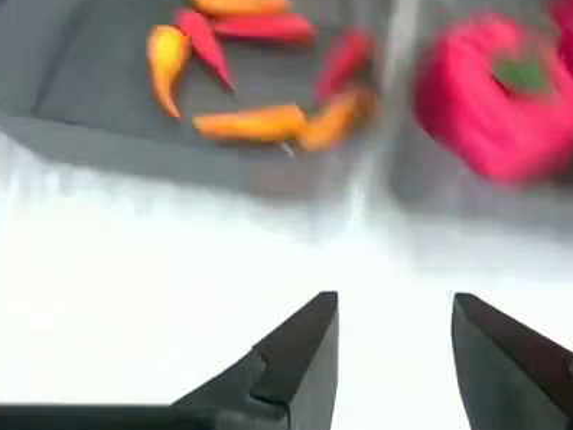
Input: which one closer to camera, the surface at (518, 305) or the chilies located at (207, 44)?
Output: the surface at (518, 305)
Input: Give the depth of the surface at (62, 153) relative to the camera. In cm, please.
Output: roughly 24.9 centimetres
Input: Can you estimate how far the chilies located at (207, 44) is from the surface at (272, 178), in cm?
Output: roughly 9.8 centimetres
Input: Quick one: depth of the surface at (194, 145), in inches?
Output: roughly 10.6 inches
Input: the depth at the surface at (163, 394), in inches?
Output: roughly 8.9 inches
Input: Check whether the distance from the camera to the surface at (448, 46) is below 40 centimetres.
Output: yes
